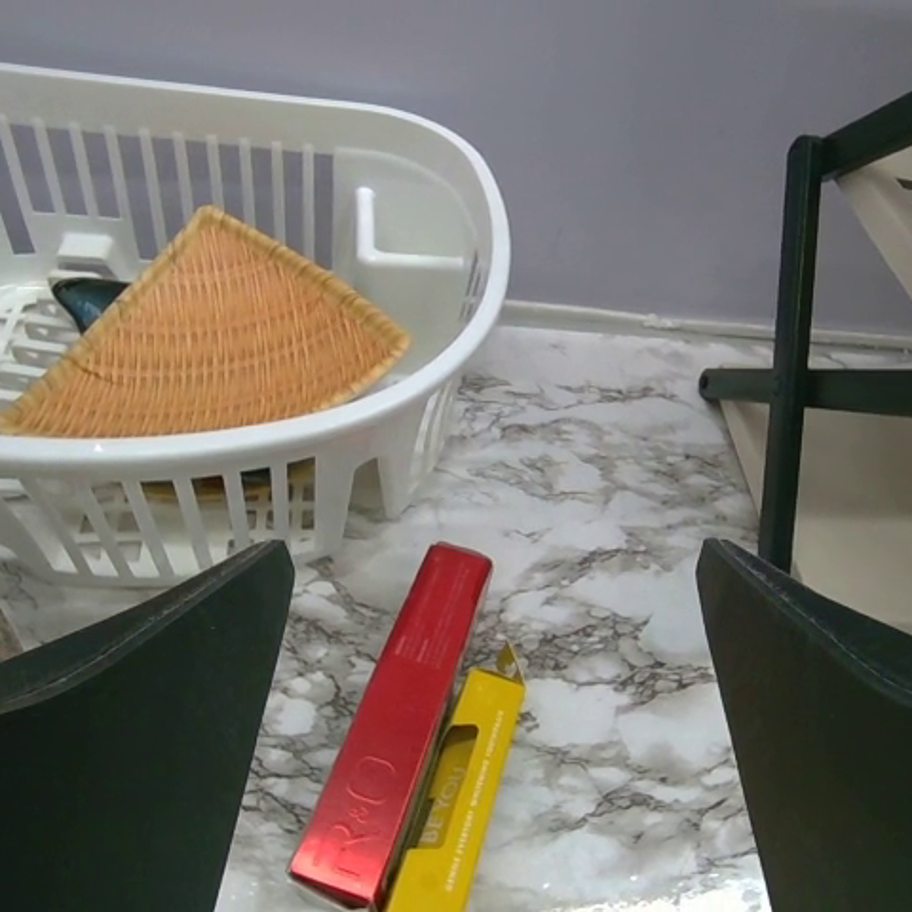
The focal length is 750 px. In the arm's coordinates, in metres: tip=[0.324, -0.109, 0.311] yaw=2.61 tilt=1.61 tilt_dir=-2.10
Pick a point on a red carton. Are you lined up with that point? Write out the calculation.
Red carton: pixel (352, 844)
Going straight down, the gripper lands at: (401, 876)
Error right in the image ≈ -0.023 m
Error up in the image ≈ 0.010 m
Image right, in the arm's axes = (cos(yaw), sin(yaw)) = (cos(2.61), sin(2.61)) = (-0.862, 0.507)
Image up, in the arm's axes = (-sin(yaw), cos(yaw)) = (-0.507, -0.862)
Move = error right · image right + error up · image up = -0.023 · (-0.862, 0.507) + 0.010 · (-0.507, -0.862) = (0.015, -0.020) m
Goal = tip + move = (0.324, -0.109) + (0.015, -0.020) = (0.339, -0.129) m
Length of the move = √(0.015² + (-0.020)²) = 0.025 m
Lined up (within 0.02 m)? 0.025 ≥ 0.02, so no
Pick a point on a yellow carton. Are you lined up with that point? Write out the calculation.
Yellow carton: pixel (436, 869)
Going straight down, the gripper lands at: (401, 876)
Error right in the image ≈ 0.015 m
Error up in the image ≈ 0.003 m
Image right, in the arm's axes = (cos(yaw), sin(yaw)) = (cos(2.61), sin(2.61)) = (-0.862, 0.507)
Image up, in the arm's axes = (-sin(yaw), cos(yaw)) = (-0.507, -0.862)
Move = error right · image right + error up · image up = 0.015 · (-0.862, 0.507) + 0.003 · (-0.507, -0.862) = (-0.014, 0.005) m
Goal = tip + move = (0.324, -0.109) + (-0.014, 0.005) = (0.310, -0.104) m
Length of the move = √((-0.014)² + 0.005²) = 0.015 m
Lined up (within 0.02 m)? 0.015 < 0.02, so yes
